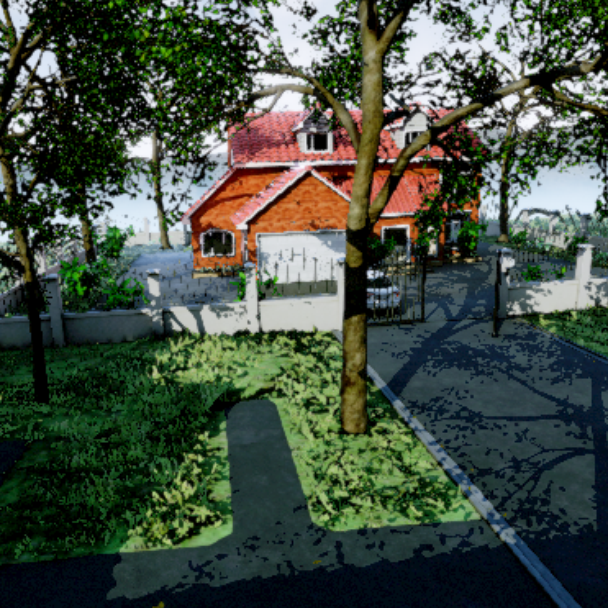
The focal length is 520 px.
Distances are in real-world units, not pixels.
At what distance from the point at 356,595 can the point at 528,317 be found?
16085 mm

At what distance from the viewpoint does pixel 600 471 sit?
9784mm

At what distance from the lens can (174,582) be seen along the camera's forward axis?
275 inches

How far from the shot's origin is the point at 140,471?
31.8ft

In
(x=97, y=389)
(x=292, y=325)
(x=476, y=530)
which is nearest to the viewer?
(x=476, y=530)

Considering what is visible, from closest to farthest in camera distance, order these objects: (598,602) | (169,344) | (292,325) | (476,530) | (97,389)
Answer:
(598,602) < (476,530) < (97,389) < (169,344) < (292,325)

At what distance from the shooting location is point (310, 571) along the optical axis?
722cm

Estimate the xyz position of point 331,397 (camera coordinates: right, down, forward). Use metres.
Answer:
(0.68, 2.38, 13.26)

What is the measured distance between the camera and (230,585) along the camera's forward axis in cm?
697

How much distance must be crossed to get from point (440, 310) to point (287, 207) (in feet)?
29.4

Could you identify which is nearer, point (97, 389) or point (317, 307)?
point (97, 389)

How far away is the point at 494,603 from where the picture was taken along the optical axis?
6.74 m

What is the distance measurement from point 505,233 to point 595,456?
3373 cm

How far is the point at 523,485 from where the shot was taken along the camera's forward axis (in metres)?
9.37

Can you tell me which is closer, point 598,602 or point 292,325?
point 598,602

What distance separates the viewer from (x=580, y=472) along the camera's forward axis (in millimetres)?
9741

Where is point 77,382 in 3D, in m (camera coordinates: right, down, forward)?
(-6.12, 2.14, 13.91)

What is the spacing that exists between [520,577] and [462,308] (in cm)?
1533

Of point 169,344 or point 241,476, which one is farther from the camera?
point 169,344

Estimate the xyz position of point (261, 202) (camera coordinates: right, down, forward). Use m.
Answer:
(-2.09, -4.82, 25.14)

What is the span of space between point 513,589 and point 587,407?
267 inches

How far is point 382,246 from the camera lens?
30.0 meters

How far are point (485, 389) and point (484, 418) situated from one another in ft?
5.84
